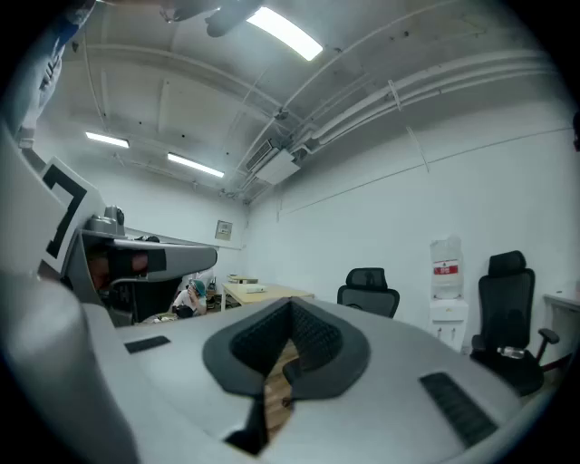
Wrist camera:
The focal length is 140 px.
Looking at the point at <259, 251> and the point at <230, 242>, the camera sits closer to the point at <259, 251>.
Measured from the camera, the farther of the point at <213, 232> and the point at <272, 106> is the point at <213, 232>.
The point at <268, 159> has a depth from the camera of 2.06 metres.
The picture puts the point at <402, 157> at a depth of 1.11 metres.
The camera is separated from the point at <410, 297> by 0.89 metres.
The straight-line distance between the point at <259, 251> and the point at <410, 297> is 2.69 metres.
